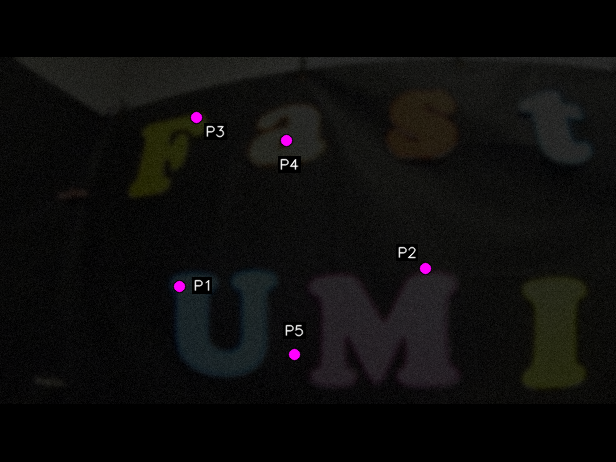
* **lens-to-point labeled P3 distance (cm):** 130
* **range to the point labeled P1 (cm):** 110
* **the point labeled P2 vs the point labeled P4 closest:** point labeled P2
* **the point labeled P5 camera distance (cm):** 95
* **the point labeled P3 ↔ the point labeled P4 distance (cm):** 40
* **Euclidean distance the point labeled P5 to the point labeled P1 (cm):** 42
